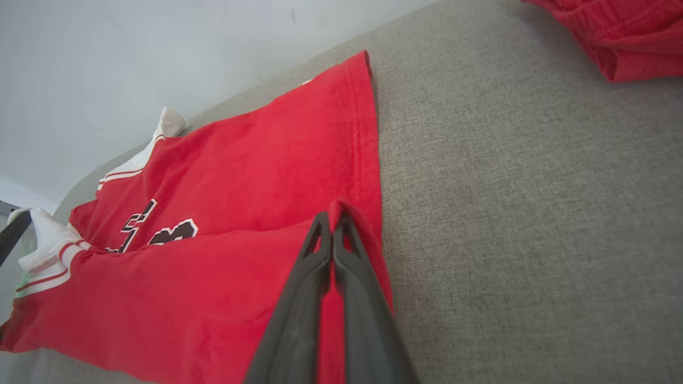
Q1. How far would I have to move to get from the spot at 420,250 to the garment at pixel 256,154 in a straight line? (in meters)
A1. About 0.152 m

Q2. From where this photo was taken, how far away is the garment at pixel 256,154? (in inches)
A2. About 8.4 in

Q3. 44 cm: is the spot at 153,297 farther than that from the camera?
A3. No

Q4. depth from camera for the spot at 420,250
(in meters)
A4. About 0.132 m

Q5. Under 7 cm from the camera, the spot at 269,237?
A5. No

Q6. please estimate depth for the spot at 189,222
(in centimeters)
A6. About 20.8 cm

